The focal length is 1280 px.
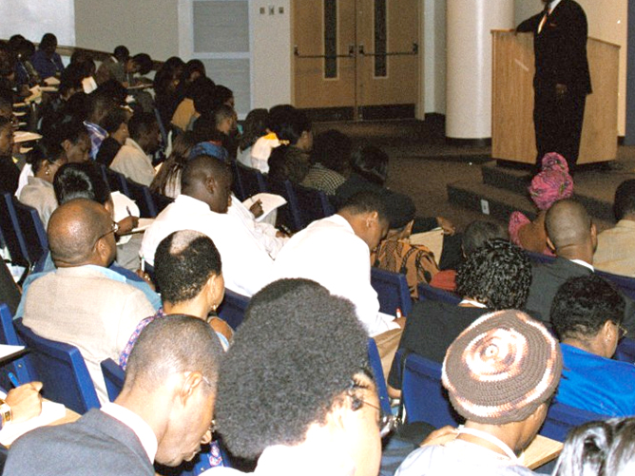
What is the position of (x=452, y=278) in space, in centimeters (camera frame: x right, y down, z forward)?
(59, 18, 564)

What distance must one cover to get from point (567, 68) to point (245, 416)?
28.0ft

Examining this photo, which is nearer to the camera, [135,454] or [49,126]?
[135,454]

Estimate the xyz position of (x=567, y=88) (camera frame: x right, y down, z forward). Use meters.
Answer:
(1.97, -1.18, 10.22)

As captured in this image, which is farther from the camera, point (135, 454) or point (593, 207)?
point (593, 207)

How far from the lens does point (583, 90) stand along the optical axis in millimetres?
10242

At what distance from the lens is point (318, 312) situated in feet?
7.22

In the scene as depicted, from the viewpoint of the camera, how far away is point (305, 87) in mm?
16279

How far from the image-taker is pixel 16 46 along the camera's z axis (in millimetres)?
13488

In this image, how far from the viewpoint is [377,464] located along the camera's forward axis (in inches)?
86.0

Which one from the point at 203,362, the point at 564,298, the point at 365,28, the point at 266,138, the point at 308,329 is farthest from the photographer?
the point at 365,28

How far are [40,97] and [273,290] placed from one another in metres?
8.55

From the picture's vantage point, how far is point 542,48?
10.3m

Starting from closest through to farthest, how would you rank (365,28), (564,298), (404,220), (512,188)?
1. (564,298)
2. (404,220)
3. (512,188)
4. (365,28)

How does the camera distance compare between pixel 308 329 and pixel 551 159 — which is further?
pixel 551 159

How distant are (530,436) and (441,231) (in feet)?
13.9

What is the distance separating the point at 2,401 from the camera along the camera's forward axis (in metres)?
3.61

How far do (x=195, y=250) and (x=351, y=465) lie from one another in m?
1.92

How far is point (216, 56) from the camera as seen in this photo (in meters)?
15.9

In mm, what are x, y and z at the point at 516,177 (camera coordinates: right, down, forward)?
(1709, -523, 11109)

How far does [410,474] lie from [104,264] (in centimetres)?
200

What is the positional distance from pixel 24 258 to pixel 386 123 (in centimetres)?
980

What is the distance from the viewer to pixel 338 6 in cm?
1621
